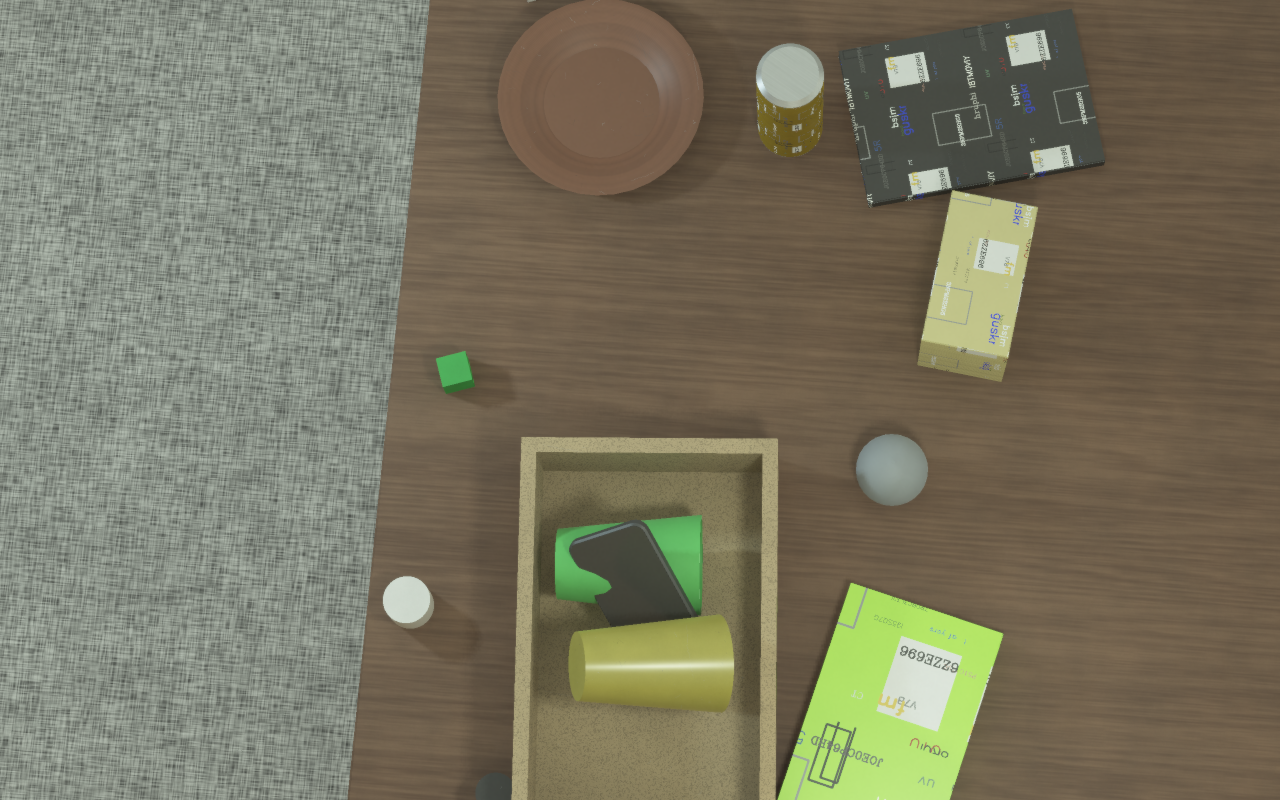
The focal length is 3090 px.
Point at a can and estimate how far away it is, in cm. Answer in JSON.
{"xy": [790, 99], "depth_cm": 239.9}
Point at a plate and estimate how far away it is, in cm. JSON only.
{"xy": [600, 97], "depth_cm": 254.4}
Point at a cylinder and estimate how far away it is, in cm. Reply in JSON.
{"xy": [408, 602], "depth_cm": 243.0}
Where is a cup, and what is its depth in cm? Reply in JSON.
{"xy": [655, 664], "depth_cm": 230.8}
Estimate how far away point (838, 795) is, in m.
2.377
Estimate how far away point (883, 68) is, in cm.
253.0
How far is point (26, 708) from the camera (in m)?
3.316
